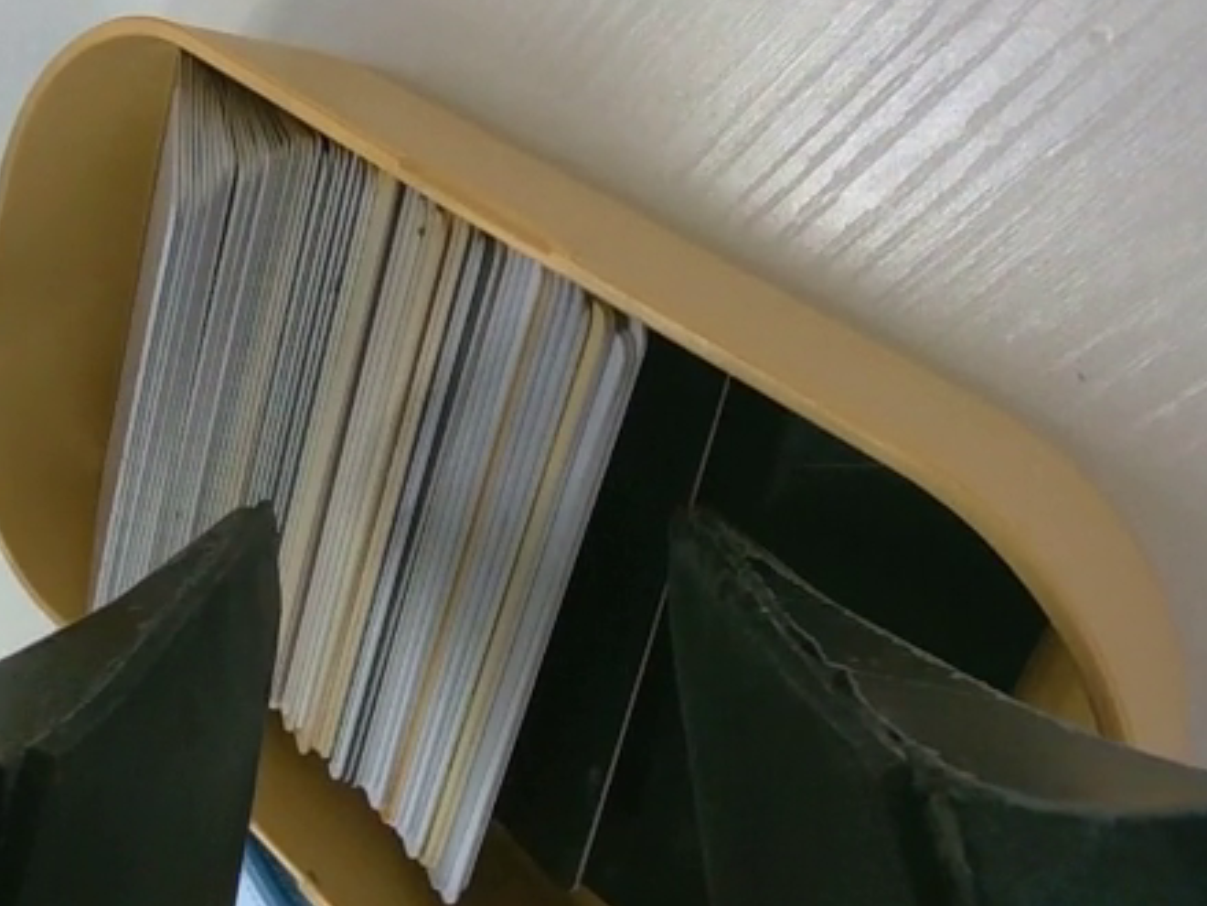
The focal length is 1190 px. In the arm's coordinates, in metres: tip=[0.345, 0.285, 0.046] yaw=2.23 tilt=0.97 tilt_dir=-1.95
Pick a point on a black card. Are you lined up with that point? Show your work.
Black card: at (646, 641)
Spot straight below the gripper: (501, 518)
Gap right in the picture ≈ 0.006 m
Gap up in the picture ≈ -0.023 m
Picture right, in the arm's axes = (cos(yaw), sin(yaw)) = (cos(2.23), sin(2.23)) = (-0.612, 0.790)
Picture up, in the arm's axes = (-sin(yaw), cos(yaw)) = (-0.790, -0.612)
Move = gap right * picture right + gap up * picture up = 0.006 * (-0.612, 0.790) + (-0.023) * (-0.790, -0.612) = (0.014, 0.019) m
Goal = tip + move = (0.345, 0.285) + (0.014, 0.019) = (0.359, 0.304) m
Distance to move = sqrt(0.014^2 + 0.019^2) = 0.024 m
Lined up (within 0.02 m)? 0.024 >= 0.02, so no
